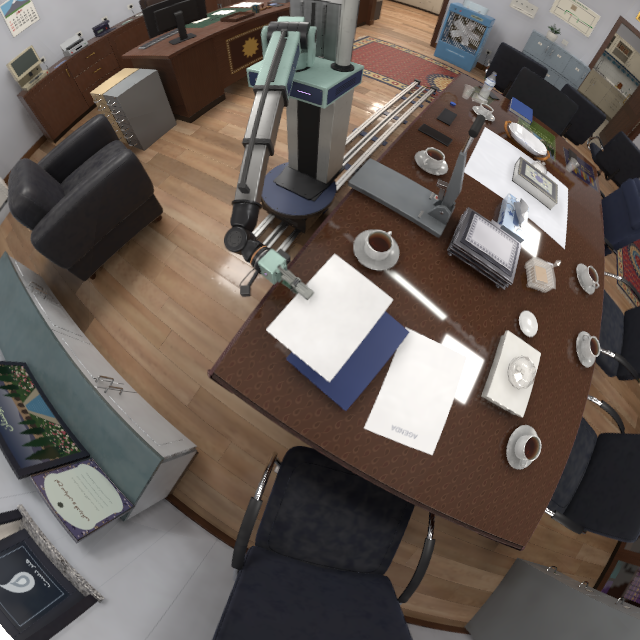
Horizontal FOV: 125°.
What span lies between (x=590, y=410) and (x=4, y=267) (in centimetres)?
419.4

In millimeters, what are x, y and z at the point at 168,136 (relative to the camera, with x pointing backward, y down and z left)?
(-1988, -1612, 1331)

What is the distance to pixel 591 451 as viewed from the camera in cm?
93.8

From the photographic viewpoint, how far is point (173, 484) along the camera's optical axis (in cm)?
119.6

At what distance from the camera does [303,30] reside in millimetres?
622

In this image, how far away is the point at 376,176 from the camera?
90.9 centimetres

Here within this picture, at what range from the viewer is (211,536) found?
1129mm

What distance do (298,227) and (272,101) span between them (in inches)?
38.53

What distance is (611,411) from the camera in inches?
33.26

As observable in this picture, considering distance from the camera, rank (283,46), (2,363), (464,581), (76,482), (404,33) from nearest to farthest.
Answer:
(283,46)
(76,482)
(2,363)
(464,581)
(404,33)

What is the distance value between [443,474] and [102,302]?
2.02 meters

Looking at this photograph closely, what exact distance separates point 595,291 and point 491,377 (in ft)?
2.60

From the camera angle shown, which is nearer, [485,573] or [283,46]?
[283,46]

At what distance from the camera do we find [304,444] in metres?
1.39

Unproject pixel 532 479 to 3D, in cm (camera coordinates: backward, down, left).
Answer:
(-67.0, 51.2, -68.2)

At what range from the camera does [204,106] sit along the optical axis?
2019mm

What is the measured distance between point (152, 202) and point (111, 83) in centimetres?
142.9

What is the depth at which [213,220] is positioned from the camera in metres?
1.73

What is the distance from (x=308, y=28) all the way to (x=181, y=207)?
1463 millimetres

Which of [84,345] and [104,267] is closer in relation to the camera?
[84,345]

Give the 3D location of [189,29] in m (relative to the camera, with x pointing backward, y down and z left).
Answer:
(-1.483, -2.560, 1.150)

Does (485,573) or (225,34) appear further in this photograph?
(225,34)

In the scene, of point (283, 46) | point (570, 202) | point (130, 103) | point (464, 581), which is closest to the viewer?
point (283, 46)
